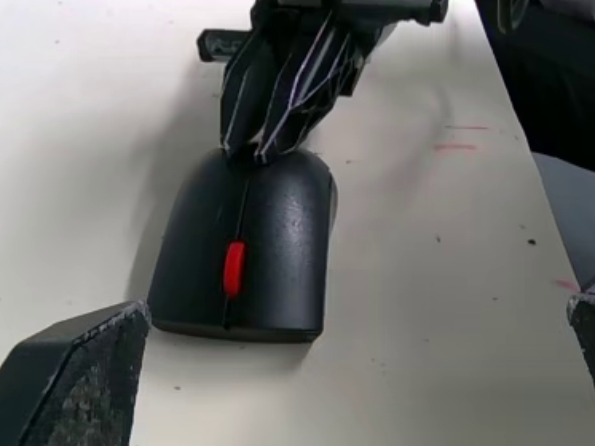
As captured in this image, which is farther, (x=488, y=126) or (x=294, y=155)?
(x=488, y=126)

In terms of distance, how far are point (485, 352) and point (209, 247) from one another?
0.098 m

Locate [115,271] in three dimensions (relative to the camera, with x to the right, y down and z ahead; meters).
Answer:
(-0.068, 0.018, 0.234)

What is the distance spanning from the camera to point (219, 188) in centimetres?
23.0

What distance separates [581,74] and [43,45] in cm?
70.8

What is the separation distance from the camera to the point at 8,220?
10.15 inches

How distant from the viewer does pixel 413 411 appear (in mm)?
184

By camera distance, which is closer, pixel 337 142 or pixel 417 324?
pixel 417 324

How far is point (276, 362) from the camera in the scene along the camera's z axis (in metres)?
0.199

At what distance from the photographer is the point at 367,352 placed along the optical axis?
0.664 feet

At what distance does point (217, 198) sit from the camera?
0.747ft

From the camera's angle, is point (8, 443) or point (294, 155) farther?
point (294, 155)

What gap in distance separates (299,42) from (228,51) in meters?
0.051

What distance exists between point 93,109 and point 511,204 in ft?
0.705

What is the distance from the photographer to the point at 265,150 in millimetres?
235

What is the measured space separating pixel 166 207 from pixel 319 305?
9.0 centimetres

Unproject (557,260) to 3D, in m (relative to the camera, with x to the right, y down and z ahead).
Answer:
(0.099, 0.015, 0.238)

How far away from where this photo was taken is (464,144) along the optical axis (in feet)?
0.999

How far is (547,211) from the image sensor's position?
26.3 cm

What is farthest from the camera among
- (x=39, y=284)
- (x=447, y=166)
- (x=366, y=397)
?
(x=447, y=166)

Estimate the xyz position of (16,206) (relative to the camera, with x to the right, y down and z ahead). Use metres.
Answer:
(-0.119, -0.007, 0.266)

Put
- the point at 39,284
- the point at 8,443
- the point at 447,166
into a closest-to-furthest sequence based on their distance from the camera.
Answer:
1. the point at 8,443
2. the point at 39,284
3. the point at 447,166

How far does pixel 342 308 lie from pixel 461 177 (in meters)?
0.100
